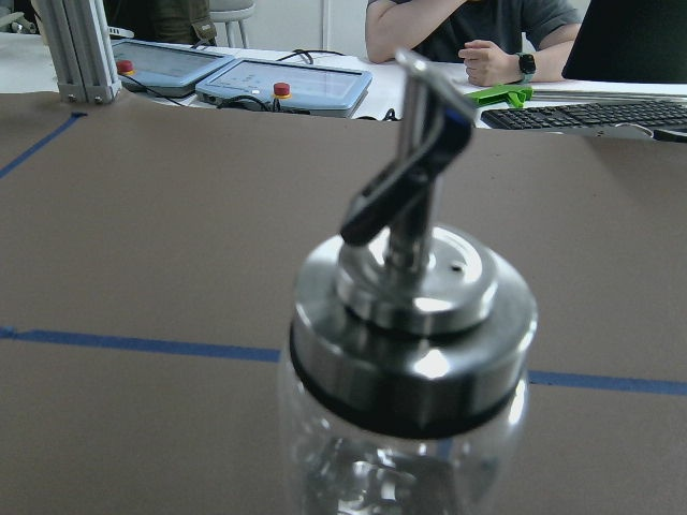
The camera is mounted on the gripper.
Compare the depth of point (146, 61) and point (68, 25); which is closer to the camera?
point (68, 25)
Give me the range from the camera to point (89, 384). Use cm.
28.0 centimeters
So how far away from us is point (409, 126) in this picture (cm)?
12.9 centimeters
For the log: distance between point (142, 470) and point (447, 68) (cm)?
117.0 centimeters
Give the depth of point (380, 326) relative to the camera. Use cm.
14.7 centimeters
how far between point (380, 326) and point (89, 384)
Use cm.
21.1 centimeters
